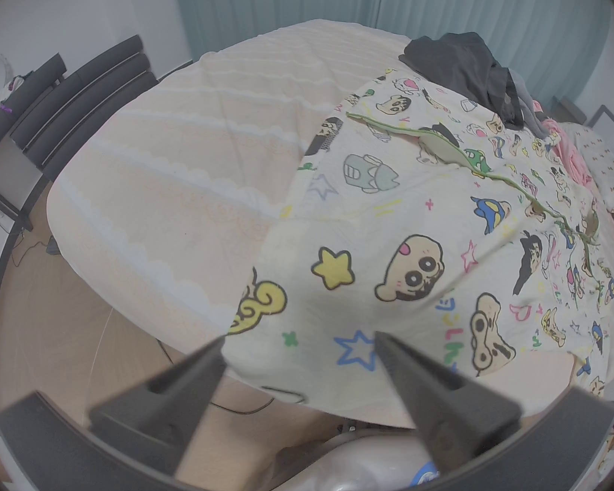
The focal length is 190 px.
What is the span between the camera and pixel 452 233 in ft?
0.387

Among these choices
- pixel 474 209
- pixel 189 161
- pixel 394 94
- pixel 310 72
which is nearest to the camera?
pixel 474 209

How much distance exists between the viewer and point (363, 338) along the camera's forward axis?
110 mm

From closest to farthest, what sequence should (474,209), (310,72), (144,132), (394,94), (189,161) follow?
(474,209)
(189,161)
(144,132)
(394,94)
(310,72)

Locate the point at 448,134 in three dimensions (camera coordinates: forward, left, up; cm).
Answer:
(16.0, -15.2, 11.7)

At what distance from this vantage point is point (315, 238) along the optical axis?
116 millimetres

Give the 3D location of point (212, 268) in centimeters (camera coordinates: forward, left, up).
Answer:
(11.3, 5.9, -1.5)

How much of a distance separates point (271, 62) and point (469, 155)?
0.362 m

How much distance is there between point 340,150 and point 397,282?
11.6 cm

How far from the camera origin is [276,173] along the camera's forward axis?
146 millimetres

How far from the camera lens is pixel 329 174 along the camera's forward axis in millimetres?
140

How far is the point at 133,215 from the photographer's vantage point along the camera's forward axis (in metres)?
0.125

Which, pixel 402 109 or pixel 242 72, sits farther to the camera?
pixel 242 72

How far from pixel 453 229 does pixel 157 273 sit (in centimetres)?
20.9

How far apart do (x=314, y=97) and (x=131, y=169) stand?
229mm

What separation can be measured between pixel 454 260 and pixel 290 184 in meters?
0.129

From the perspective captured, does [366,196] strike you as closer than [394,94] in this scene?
Yes

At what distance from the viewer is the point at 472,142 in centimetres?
17.9

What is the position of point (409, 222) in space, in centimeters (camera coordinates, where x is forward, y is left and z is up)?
(12.0, -6.8, 1.5)

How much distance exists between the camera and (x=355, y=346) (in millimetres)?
108

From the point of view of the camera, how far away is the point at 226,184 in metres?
0.140

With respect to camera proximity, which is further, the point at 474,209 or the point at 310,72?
the point at 310,72

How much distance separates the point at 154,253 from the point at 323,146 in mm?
158
